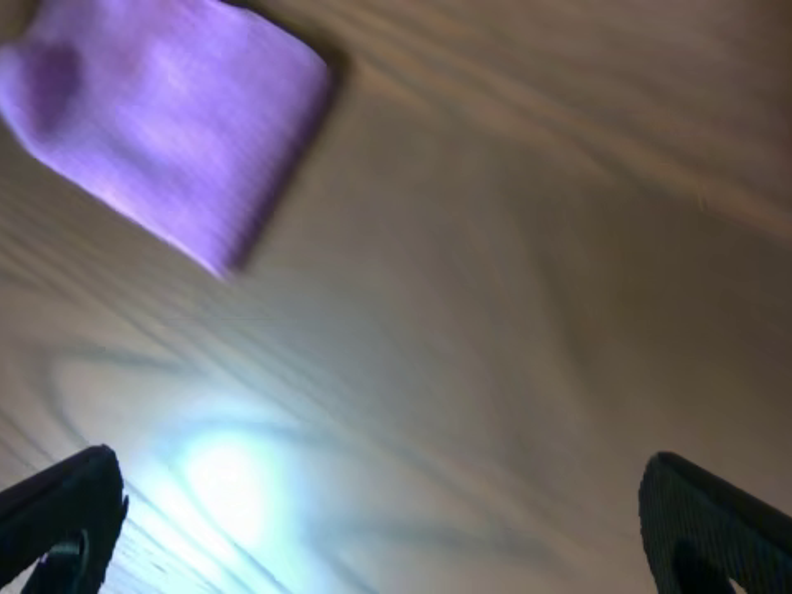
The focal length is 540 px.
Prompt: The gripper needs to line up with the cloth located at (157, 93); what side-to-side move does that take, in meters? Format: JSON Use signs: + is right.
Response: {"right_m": -0.113}

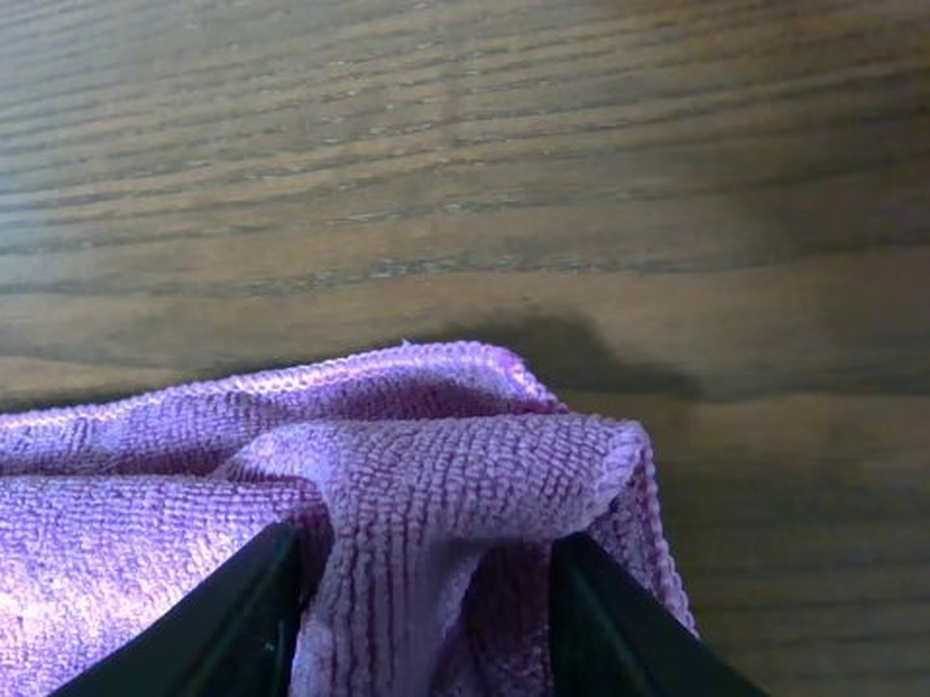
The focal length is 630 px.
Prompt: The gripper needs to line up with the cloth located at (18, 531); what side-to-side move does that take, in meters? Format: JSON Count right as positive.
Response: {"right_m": -0.075}

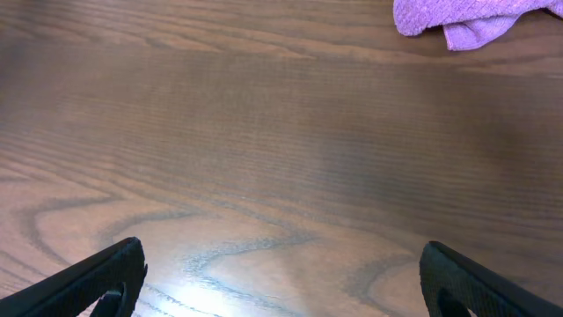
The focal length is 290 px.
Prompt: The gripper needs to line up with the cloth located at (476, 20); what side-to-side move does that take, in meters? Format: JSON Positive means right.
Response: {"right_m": 0.181}

